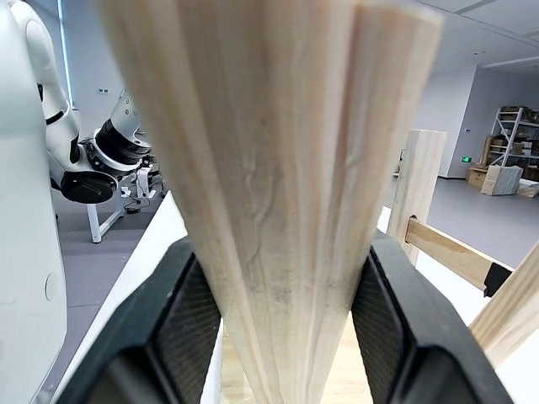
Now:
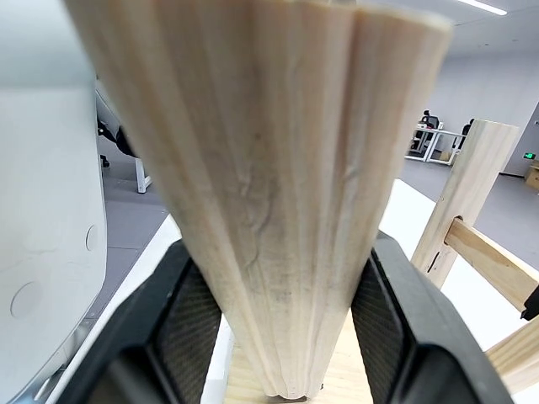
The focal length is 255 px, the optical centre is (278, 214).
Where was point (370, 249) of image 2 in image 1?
on the gripper
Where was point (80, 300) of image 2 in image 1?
[43, 356]
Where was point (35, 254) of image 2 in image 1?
out of view
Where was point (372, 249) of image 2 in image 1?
on the gripper
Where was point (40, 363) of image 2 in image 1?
out of view
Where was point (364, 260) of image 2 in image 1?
on the gripper
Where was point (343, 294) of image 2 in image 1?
on the gripper
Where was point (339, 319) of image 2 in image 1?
on the gripper
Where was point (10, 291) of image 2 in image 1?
out of view
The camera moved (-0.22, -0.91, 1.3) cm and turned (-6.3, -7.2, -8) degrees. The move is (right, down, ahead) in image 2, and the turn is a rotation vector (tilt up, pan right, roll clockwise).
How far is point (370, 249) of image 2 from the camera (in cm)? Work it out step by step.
Match in image 1: it moves with the camera, so can't triangulate
Depth by eye ≈ 6.7 cm
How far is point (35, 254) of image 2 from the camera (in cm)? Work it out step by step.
Match in image 1: out of view, so can't triangulate
Depth by eye ≈ 15.2 cm
